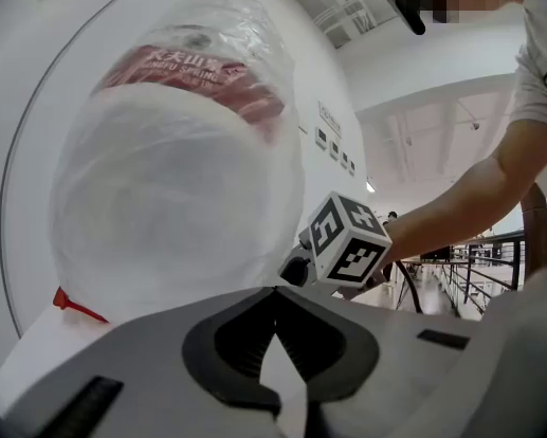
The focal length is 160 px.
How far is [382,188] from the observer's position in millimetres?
5262

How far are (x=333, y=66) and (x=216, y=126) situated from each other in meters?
1.753

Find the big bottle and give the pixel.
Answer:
(178, 210)

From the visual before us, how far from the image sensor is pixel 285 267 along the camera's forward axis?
264mm

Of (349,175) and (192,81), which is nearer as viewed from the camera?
(192,81)

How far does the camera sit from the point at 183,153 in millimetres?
93

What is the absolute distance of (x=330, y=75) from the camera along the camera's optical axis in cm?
93.9

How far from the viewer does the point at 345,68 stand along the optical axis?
127.8 centimetres

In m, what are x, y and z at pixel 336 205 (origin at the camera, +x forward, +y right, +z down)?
(0.167, 0.069, -0.014)

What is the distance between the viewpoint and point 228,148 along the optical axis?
112 mm

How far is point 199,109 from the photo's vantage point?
0.299 feet

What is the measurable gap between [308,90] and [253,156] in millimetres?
832

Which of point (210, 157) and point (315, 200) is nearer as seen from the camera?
point (210, 157)

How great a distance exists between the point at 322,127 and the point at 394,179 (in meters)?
5.536

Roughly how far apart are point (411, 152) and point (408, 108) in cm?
315.2

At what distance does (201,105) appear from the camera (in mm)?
92

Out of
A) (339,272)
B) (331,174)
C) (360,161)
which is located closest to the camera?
(339,272)

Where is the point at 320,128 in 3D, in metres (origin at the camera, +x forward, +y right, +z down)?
(0.701, 0.233, -0.446)
